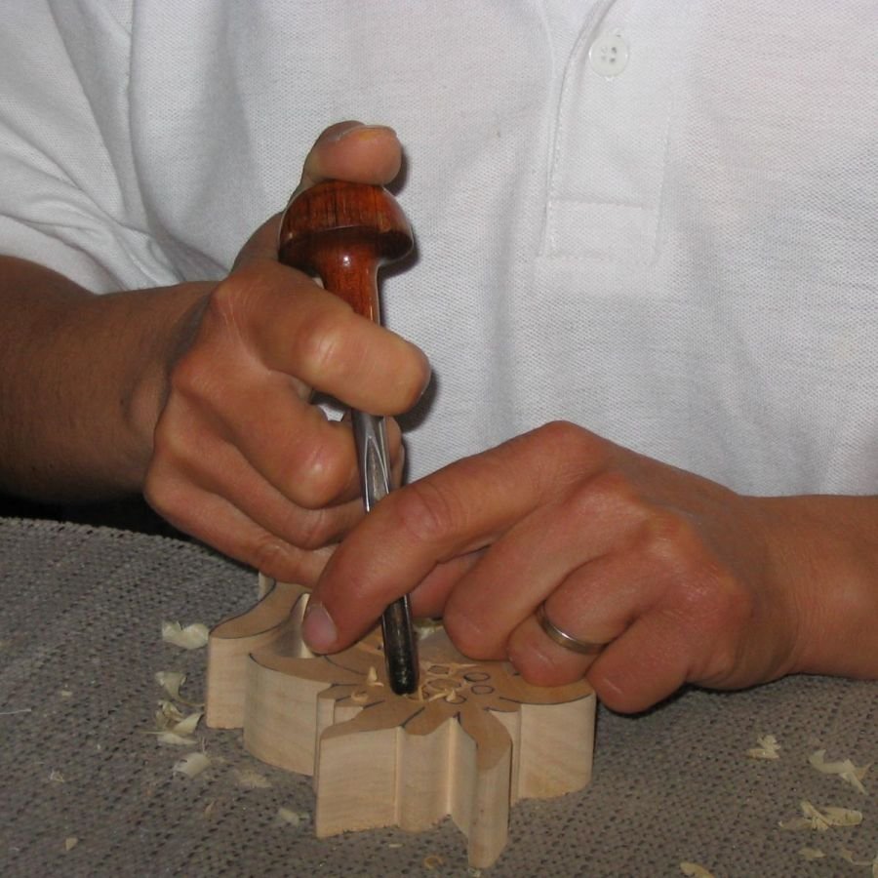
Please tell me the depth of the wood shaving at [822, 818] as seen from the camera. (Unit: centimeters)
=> approx. 49.2 centimetres
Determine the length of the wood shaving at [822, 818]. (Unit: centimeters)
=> approx. 2.3 centimetres
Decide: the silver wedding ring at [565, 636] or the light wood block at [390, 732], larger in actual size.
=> the light wood block
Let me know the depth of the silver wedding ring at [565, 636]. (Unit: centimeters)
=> approx. 52.4 centimetres
